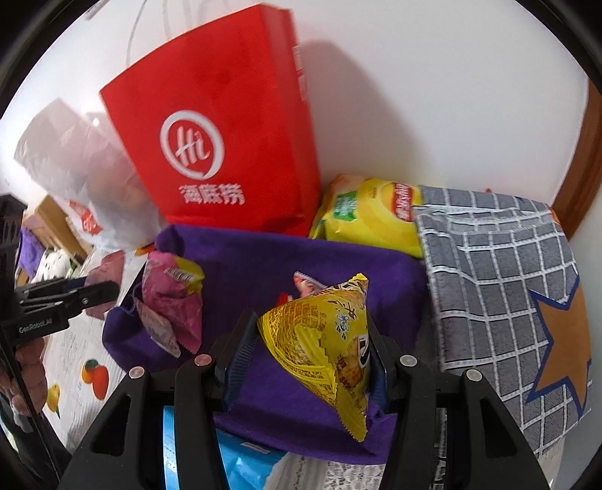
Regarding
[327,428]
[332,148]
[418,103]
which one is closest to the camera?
[327,428]

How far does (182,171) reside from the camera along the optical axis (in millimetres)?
228

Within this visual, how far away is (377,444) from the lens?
0.125 m

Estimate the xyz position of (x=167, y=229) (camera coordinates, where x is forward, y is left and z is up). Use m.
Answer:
(0.298, 0.204, 0.040)

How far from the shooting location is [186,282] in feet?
0.703

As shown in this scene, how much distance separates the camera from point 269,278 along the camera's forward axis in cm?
26.8

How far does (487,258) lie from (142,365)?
1.349 feet

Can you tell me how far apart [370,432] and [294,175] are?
23.2 cm

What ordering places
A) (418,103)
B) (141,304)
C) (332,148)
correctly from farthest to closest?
(332,148) > (418,103) > (141,304)

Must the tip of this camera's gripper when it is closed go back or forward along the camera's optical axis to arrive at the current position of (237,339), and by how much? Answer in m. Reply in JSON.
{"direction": "back", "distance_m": 0.041}

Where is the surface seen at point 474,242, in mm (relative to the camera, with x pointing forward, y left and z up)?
(218, -197, 17)

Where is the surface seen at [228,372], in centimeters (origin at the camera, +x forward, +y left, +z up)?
(7.1, 2.7, -4.1)

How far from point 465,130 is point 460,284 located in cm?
20.9

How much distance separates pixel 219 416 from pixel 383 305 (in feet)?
0.616

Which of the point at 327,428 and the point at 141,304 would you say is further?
the point at 141,304

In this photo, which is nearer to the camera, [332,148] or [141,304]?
[141,304]

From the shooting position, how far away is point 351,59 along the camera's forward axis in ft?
0.625

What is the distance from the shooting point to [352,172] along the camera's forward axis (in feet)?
1.029

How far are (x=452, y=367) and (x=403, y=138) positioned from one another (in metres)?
0.270

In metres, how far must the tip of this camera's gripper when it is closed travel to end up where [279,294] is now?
0.123

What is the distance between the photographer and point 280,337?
8.6cm

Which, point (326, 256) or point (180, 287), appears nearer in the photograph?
point (180, 287)

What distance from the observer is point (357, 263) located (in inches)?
9.60

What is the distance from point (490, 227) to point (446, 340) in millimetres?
166

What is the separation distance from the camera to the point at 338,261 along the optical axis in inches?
9.90

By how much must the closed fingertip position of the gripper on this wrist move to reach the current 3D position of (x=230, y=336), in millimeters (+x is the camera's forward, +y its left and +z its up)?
(-39, 33, 3)

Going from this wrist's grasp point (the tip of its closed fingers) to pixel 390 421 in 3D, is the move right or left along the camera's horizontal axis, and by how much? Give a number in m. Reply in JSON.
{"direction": "right", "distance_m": 0.063}
